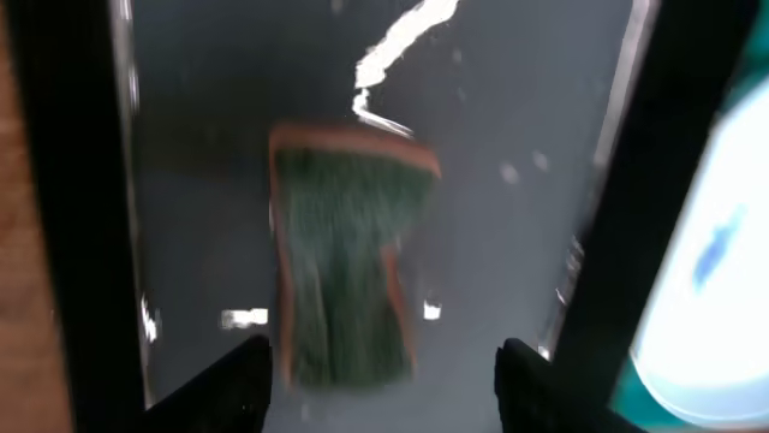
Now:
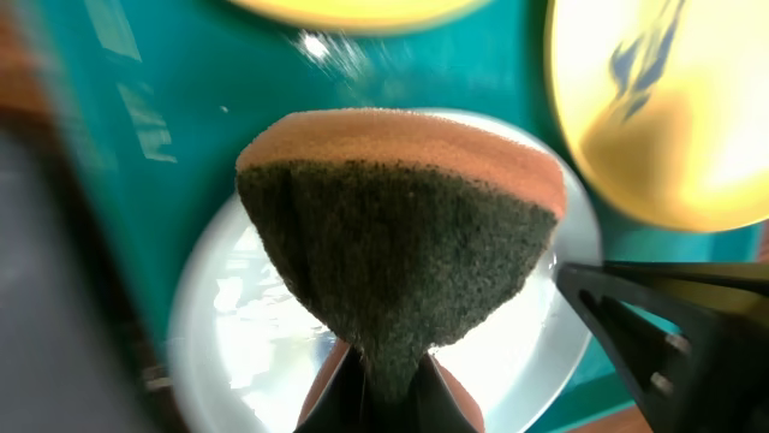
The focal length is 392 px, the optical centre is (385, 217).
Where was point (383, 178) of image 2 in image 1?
moved
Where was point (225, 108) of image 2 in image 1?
out of view
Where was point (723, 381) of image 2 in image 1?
out of view
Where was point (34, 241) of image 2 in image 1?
[588, 46]
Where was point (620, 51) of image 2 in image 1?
out of view
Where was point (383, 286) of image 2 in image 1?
moved
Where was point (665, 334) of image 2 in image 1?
out of view
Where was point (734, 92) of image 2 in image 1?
out of view
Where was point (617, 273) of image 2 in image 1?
out of view
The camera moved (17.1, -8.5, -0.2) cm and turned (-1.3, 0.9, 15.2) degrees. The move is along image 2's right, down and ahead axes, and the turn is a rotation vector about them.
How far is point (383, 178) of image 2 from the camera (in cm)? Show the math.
Match in image 1: it moved, so can't triangulate
Depth by eye ≈ 5.6 cm
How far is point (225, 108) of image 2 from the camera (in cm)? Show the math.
Match in image 1: out of view, so can't triangulate
Depth by eye ≈ 14.2 cm
